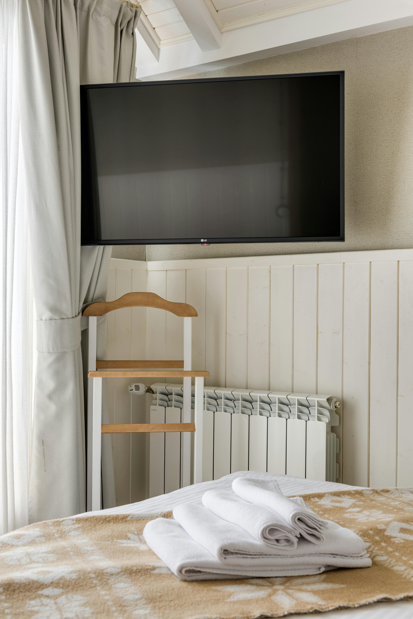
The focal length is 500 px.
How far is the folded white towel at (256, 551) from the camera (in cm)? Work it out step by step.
Edge pixels: (177, 522), (365, 547)
Physical size ≈ 34.4 cm
Apparent size = √((365 − 177)² + (547 − 522)²) = 190 px
Distance = focal length × physical size / apparent size = 500 × 34.4 / 190 = 90.5 cm
